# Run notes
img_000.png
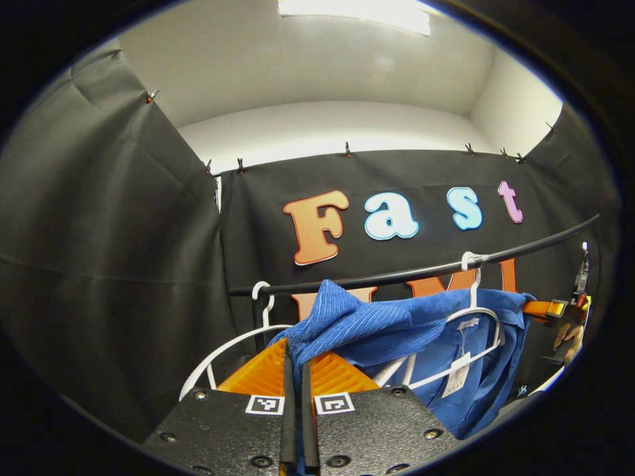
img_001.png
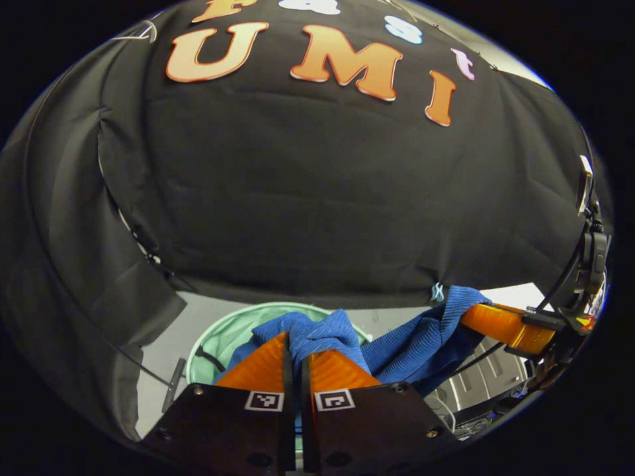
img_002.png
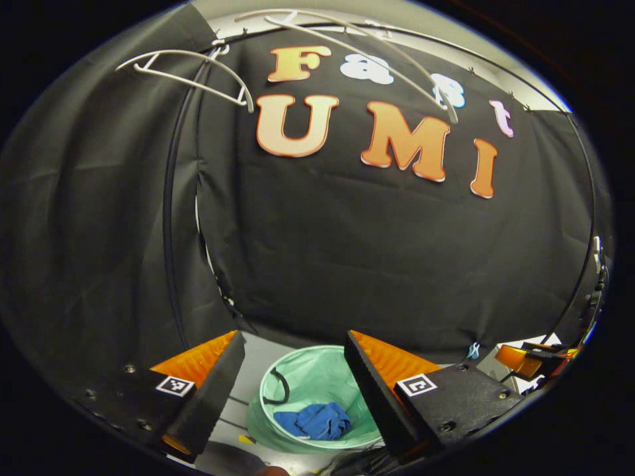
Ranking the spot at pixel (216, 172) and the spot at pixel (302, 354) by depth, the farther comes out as the spot at pixel (216, 172).
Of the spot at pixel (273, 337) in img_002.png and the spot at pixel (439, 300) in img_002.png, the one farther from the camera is the spot at pixel (273, 337) in img_002.png.
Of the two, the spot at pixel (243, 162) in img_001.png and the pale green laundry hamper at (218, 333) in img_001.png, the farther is the spot at pixel (243, 162) in img_001.png.
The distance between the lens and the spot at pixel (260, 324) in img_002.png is 1.084 m.
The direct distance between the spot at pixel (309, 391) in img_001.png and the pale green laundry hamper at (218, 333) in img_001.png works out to 0.368 m.
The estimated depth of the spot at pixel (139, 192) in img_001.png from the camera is 0.576 m.
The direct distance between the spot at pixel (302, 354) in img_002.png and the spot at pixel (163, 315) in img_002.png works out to 0.608 m.
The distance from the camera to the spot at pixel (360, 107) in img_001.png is 0.561 m.
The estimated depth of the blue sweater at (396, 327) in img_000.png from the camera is 0.139 m.
